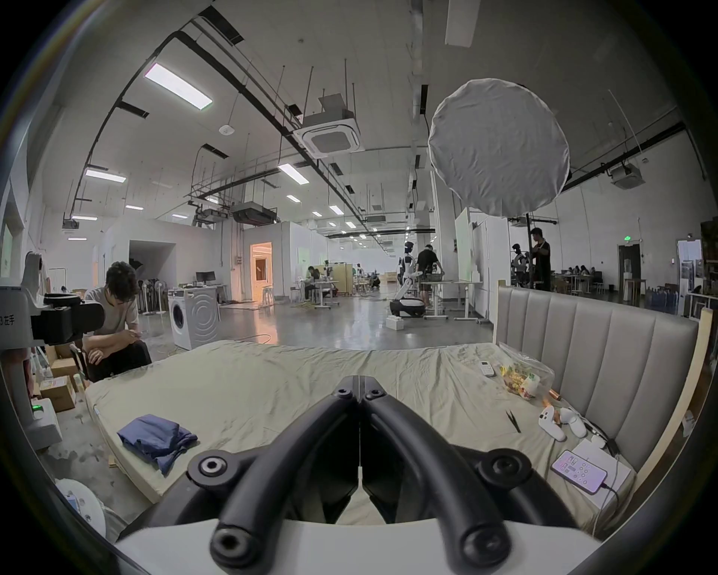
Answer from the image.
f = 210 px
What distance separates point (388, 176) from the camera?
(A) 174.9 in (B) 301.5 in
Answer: (B)
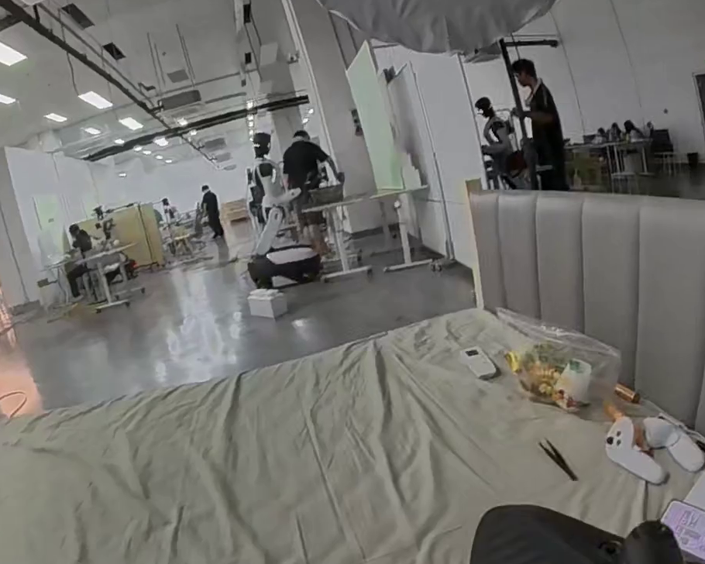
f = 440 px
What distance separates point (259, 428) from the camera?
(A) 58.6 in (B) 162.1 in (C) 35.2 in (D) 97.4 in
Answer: (C)
